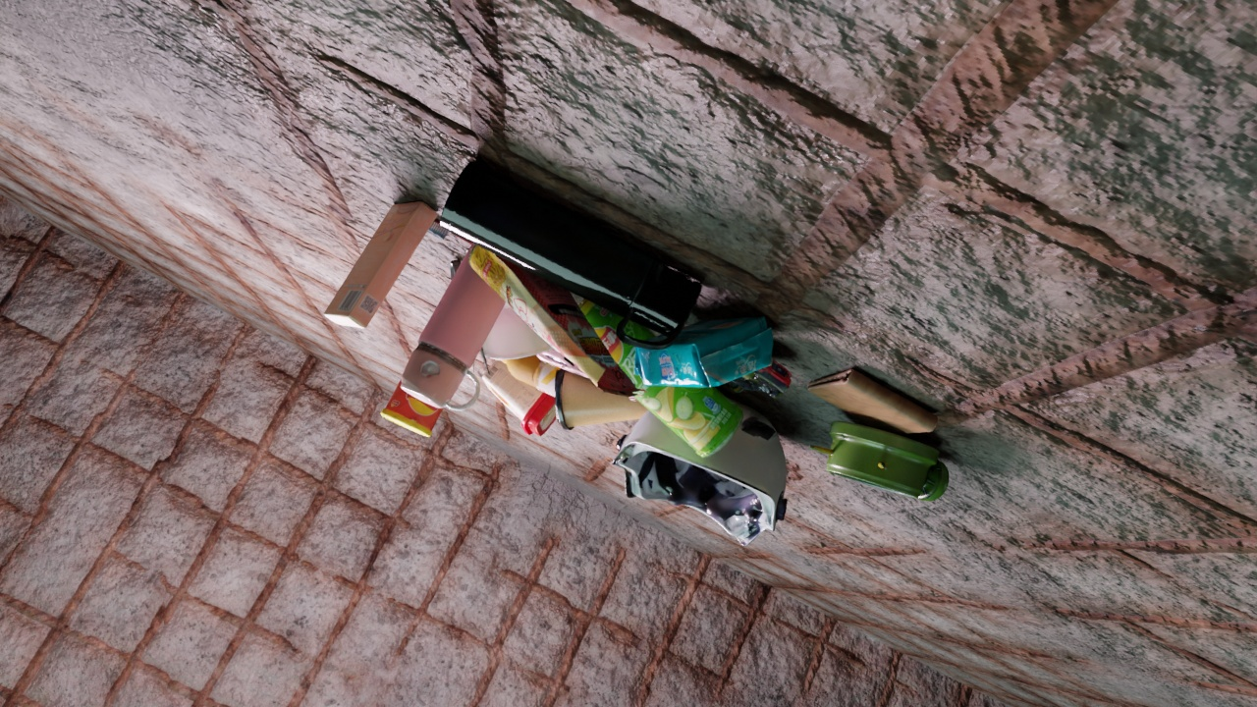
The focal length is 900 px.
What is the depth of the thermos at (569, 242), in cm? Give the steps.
Edges: (456, 180), (686, 323)
True size parallel to the image plane ≈ 25.0 cm
Apparent size = sqrt((686 - 456)^2 + (323 - 180)^2) = 271 px
Depth = focal length * true size / apparent size = 900 * 25.0 / 271 = 83.0 cm
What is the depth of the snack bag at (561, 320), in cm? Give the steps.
Edges: (479, 245), (629, 396)
True size parallel to the image plane ≈ 20.9 cm
Apparent size = sqrt((629 - 479)^2 + (396 - 245)^2) = 213 px
Depth = focal length * true size / apparent size = 900 * 20.9 / 213 = 88.3 cm
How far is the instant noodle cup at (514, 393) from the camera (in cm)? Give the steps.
Edges: (482, 376), (552, 424)
True size parallel to the image plane ≈ 13.9 cm
Apparent size = sqrt((552 - 482)^2 + (424 - 376)^2) = 85 px
Depth = focal length * true size / apparent size = 900 * 13.9 / 85 = 147.2 cm
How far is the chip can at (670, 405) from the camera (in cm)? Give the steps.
Edges: (574, 296), (741, 422)
True size parallel to the image plane ≈ 23.0 cm
Apparent size = sqrt((741 - 574)^2 + (422 - 296)^2) = 209 px
Depth = focal length * true size / apparent size = 900 * 23.0 / 209 = 99.0 cm
